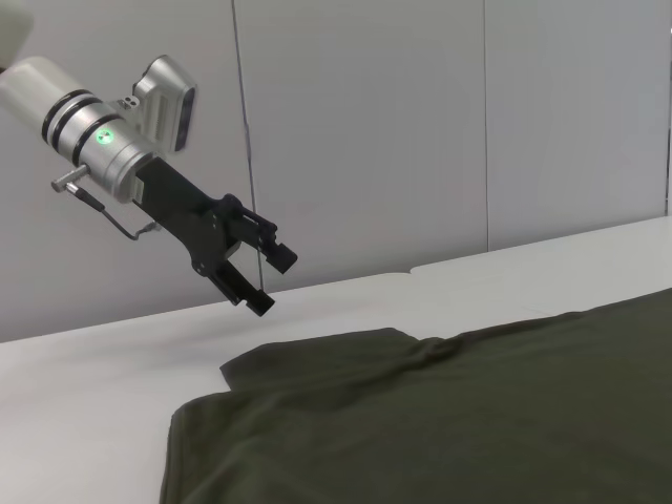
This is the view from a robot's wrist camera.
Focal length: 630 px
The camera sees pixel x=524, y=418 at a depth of 45cm.
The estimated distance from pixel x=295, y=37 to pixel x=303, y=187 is 20cm.
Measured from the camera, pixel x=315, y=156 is 91cm away.
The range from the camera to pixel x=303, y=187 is 91cm.
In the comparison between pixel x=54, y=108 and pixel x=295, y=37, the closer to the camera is pixel x=54, y=108.
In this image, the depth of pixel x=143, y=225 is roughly 83cm.
